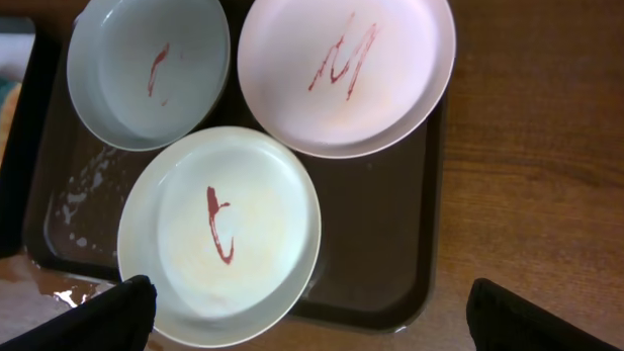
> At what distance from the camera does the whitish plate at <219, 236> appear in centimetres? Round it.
30 cm.
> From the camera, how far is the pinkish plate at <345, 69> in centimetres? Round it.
30 cm.
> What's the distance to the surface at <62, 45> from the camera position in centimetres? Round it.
38 cm.
